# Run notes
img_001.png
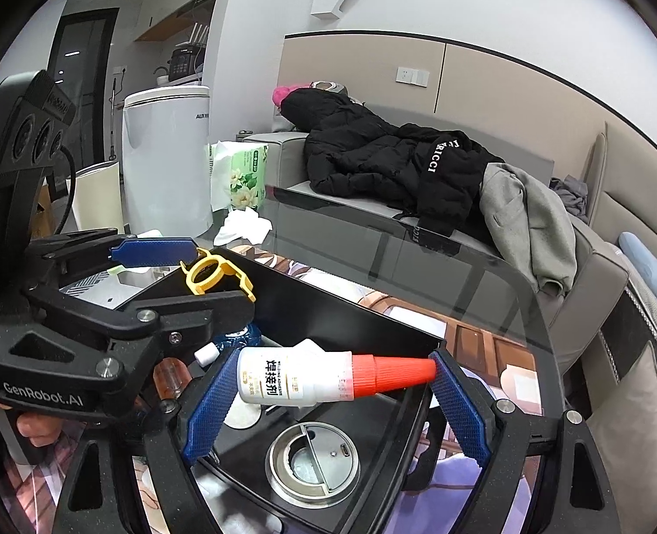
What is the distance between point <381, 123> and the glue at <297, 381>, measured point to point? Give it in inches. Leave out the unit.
46.5
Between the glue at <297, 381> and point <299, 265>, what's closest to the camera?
glue at <297, 381>
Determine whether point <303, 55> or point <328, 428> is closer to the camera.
point <328, 428>
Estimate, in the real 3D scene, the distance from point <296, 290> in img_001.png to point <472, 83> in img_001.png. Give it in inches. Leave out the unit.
56.6
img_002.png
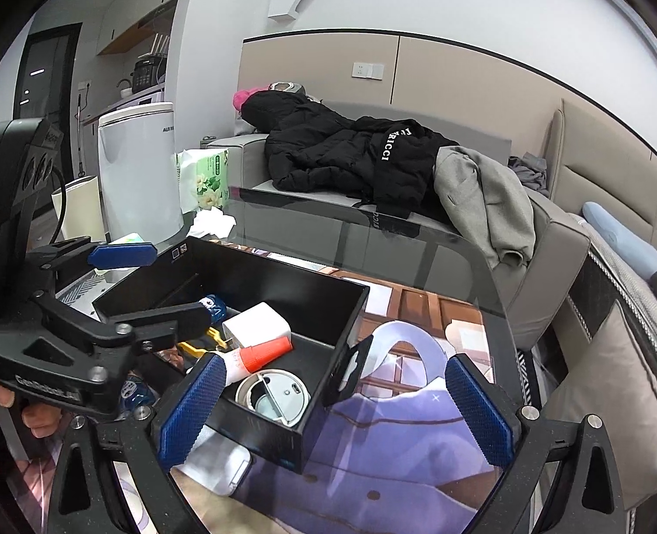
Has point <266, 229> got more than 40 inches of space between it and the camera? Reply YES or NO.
NO
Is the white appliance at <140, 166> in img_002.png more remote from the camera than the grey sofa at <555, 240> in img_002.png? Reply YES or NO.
NO
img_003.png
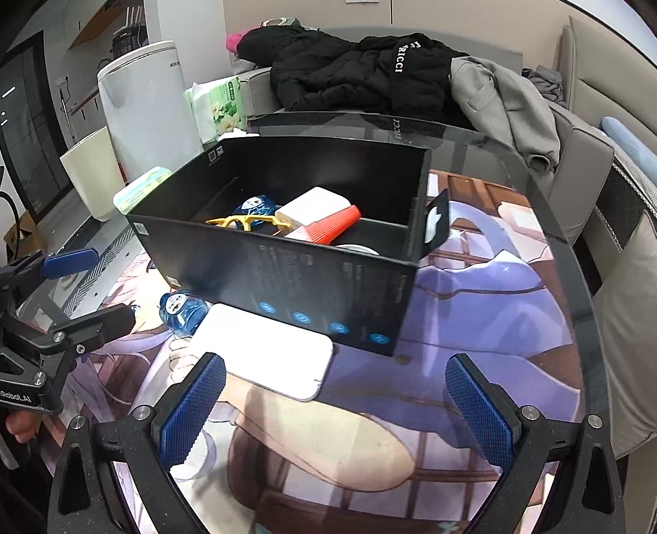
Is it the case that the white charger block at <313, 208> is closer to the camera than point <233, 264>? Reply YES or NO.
NO
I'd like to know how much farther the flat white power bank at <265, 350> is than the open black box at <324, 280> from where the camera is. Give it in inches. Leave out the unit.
1.2
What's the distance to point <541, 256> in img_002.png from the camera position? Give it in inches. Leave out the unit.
23.8
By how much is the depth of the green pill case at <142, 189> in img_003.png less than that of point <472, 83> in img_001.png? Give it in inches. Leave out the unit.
27.8
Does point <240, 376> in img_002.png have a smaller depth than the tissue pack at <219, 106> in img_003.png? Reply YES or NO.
YES
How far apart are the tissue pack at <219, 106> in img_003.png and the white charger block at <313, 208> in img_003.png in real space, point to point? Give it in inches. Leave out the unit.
14.3
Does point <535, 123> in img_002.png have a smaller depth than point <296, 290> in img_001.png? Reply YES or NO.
NO
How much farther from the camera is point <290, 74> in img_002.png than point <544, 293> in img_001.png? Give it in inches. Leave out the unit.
28.6
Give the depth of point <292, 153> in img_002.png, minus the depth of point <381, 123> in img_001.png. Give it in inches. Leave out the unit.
-6.8
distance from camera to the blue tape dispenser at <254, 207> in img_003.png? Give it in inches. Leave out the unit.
8.6
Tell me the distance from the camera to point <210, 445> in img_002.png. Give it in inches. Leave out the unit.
5.3
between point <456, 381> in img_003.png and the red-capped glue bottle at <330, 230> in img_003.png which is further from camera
red-capped glue bottle at <330, 230> in img_003.png
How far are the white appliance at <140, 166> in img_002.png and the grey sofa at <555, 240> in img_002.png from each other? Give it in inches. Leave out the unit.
37.9
